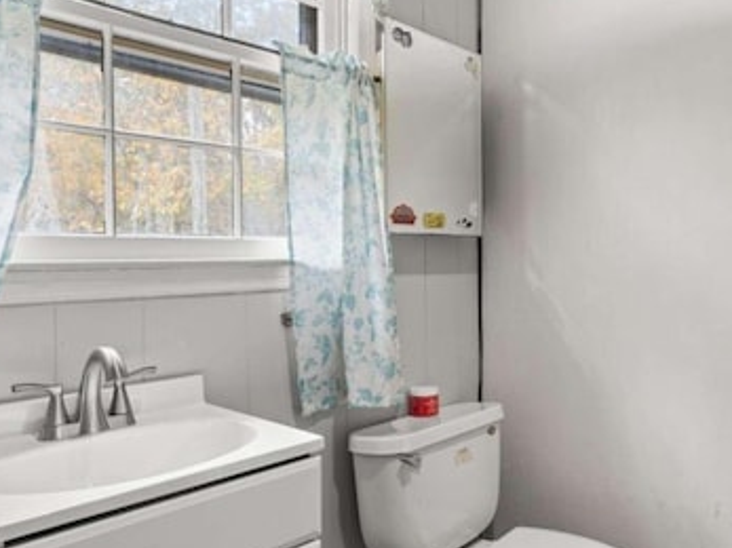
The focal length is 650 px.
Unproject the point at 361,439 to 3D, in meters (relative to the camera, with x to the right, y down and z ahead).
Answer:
(0.00, 0.42, 1.65)

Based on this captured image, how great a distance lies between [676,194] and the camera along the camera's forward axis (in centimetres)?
165

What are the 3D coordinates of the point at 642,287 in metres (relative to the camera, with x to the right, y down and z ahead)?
(0.78, 0.04, 1.73)

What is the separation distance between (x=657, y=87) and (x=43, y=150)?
1.46 m

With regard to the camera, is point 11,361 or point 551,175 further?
point 551,175

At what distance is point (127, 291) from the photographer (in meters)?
1.41

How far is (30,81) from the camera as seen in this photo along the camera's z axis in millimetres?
1242

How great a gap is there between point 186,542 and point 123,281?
22.5 inches

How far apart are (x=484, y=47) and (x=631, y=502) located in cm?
150

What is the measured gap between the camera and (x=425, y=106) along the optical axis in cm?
185

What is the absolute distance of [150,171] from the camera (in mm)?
1517

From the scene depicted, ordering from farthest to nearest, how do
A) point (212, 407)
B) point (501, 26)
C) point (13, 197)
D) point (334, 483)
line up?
point (501, 26), point (334, 483), point (212, 407), point (13, 197)

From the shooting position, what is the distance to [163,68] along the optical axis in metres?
1.53

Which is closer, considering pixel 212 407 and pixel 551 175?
pixel 212 407

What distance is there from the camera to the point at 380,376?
1634mm

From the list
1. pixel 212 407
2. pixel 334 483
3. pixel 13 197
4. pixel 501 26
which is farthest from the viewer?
pixel 501 26

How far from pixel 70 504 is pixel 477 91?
1.57m

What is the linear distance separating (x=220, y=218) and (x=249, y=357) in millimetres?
335

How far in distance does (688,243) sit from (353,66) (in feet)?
3.24

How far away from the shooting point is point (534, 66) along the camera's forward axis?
1.98m

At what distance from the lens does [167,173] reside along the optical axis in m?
1.54

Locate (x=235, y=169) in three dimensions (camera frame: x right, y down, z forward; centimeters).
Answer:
(-30, -25, 164)

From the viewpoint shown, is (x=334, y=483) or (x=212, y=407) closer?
(x=212, y=407)
